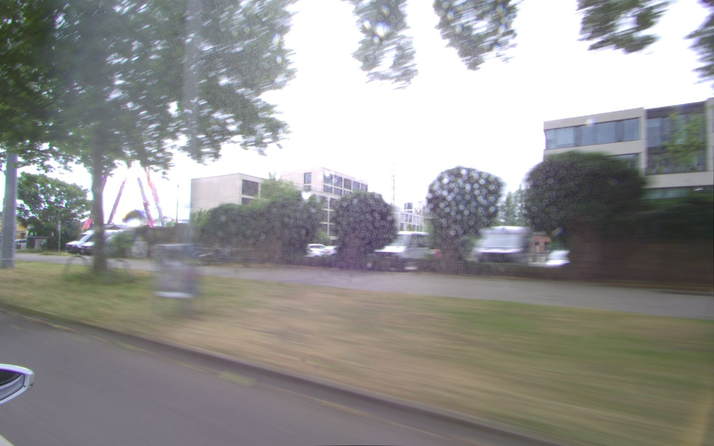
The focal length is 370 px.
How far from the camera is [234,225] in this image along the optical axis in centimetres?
2147

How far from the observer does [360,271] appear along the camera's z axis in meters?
16.6

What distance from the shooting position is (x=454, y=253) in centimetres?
1481

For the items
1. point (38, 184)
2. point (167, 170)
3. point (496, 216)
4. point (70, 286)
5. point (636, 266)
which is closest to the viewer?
point (70, 286)

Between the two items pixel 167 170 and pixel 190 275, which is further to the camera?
pixel 167 170

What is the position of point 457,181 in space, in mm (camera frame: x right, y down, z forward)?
(4123, -1937, 15098)

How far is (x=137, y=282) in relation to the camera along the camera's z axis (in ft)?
37.0

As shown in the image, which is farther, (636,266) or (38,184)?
(38,184)

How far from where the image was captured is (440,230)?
608 inches

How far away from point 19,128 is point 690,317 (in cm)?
2011

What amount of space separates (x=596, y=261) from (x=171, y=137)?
44.4ft

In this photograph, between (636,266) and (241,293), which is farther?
(636,266)

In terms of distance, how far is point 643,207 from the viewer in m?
12.5

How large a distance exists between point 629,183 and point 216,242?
20.7m

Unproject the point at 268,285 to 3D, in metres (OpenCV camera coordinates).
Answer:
(-2.59, 1.56, 10.64)

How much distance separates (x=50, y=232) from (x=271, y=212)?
43.2 meters

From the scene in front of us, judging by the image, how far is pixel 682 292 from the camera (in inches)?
403

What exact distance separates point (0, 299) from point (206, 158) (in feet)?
31.2

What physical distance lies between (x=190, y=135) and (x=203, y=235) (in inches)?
731

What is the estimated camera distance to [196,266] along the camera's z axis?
6609 millimetres

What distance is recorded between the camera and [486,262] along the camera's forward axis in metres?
15.8

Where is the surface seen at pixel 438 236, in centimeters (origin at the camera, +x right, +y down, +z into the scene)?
(345, 29, 1563)

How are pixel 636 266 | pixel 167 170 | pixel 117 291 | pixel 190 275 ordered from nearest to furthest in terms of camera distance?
pixel 190 275 < pixel 117 291 < pixel 636 266 < pixel 167 170
